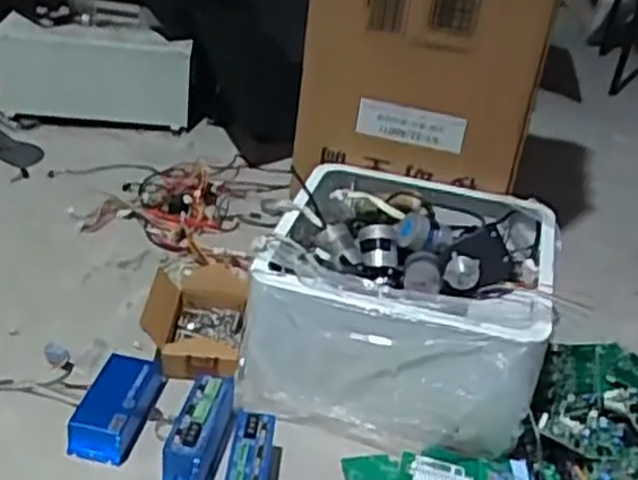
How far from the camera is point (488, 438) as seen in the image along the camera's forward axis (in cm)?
103.5

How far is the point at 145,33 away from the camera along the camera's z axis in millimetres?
1533

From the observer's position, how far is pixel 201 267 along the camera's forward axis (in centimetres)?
128.2

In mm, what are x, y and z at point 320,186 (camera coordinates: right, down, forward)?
(3, -84, 1256)

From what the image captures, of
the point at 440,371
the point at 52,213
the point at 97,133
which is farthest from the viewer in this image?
the point at 97,133

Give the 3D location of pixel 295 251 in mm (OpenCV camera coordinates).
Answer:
(-30, 16, 1047)

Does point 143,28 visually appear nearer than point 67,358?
No

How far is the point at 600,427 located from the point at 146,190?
2.780 ft

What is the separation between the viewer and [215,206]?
1441 mm

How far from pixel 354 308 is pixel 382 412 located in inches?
6.21

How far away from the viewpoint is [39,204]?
1.434 m

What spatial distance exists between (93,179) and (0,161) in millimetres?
185

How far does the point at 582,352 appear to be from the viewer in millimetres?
1137

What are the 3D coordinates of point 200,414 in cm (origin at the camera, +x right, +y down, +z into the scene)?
(-14.4, 21.3, 96.8)

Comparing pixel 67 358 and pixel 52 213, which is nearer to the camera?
pixel 67 358

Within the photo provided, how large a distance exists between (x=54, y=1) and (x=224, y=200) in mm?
554

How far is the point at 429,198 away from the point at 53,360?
0.590 m

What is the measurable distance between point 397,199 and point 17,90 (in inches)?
32.87

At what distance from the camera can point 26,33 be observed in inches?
59.61

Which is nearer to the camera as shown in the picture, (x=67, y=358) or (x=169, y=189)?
(x=67, y=358)

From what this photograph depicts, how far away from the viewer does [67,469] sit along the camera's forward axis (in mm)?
961

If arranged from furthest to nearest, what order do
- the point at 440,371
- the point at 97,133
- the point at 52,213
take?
the point at 97,133, the point at 52,213, the point at 440,371

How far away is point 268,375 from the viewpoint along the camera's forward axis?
106.7 centimetres
